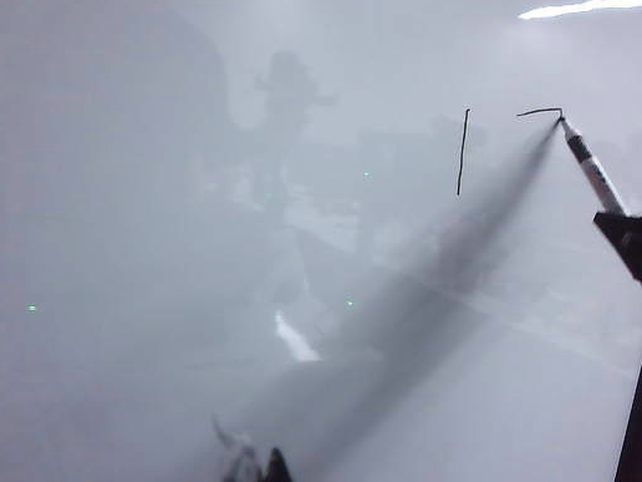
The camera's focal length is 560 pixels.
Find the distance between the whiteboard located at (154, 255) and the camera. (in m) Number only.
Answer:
0.384
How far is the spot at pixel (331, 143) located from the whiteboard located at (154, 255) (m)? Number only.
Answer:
0.157
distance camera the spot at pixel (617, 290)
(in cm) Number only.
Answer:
64.1
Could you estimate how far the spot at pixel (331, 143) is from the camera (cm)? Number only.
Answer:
43.5
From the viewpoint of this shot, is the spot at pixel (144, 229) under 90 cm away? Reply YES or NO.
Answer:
YES.
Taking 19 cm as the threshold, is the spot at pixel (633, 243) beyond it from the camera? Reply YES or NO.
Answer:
YES.
